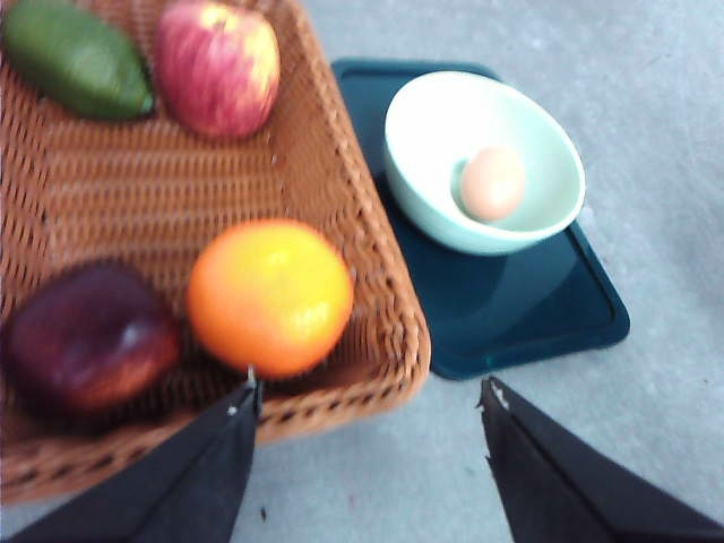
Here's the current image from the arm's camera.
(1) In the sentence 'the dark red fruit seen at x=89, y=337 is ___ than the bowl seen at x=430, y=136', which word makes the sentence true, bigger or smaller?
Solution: Smaller.
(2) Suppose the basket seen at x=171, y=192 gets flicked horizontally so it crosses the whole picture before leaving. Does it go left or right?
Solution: Right.
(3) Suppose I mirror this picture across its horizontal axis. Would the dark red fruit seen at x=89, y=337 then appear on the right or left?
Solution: Left.
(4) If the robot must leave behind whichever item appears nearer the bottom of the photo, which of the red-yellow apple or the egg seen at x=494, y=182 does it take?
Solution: The red-yellow apple.
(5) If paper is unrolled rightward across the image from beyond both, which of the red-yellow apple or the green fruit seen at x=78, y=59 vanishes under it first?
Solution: The green fruit.
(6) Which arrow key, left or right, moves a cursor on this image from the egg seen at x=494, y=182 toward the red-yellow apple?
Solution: Left.
